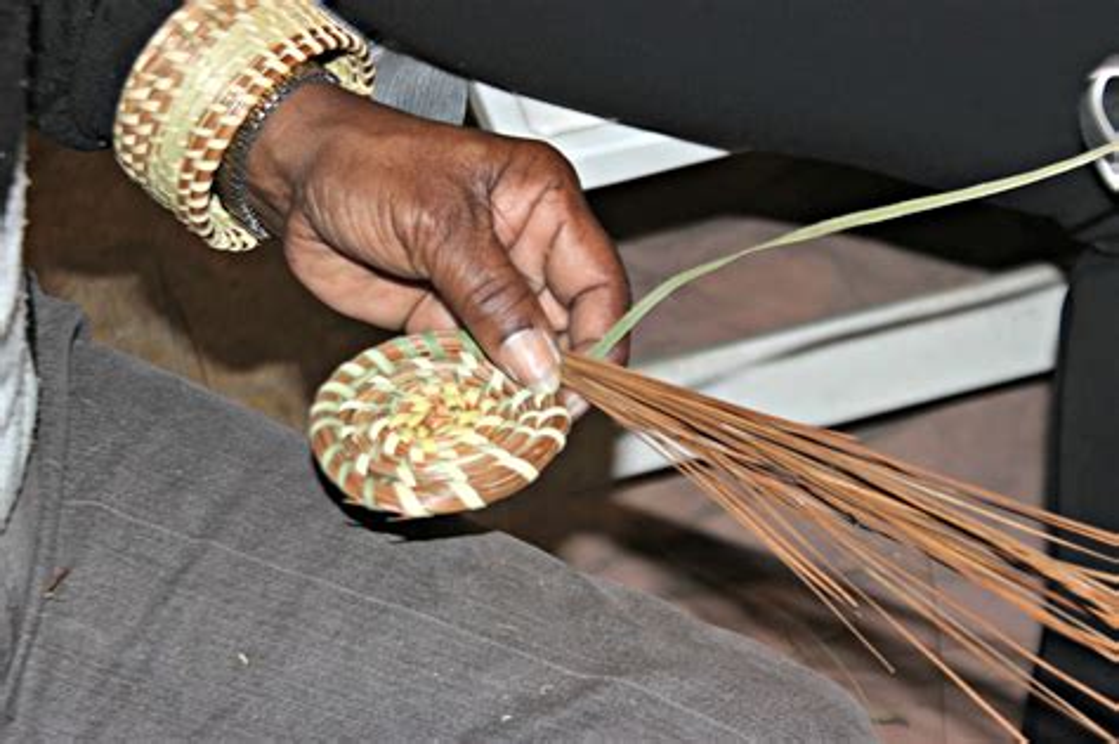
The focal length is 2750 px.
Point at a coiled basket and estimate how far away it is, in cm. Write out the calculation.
Position in the image: (430, 428)
Endpoints: (310, 423), (565, 433)
Span in pixels = sqrt((565 - 310)**2 + (433 - 423)**2) = 255 px
Actual span ~ 9.0 cm
Distance from the camera = focal length * actual span / span in pixels = 2750 * 9.0 / 255 = 97.1 cm
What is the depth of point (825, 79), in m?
1.074
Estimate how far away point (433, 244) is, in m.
0.978
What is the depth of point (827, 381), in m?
1.380
